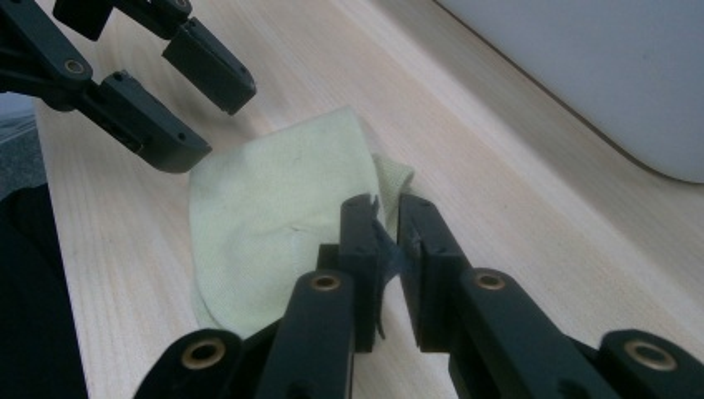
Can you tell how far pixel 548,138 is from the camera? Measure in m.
Roughly 0.172 metres.
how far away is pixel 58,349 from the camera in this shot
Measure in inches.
Roughly 8.9 inches.
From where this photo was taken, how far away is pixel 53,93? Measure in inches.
Roughly 4.4 inches.
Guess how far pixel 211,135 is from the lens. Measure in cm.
Roughly 18.9 centimetres.
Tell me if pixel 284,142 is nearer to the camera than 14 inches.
Yes.
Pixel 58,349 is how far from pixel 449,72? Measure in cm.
Roughly 29.0 centimetres.
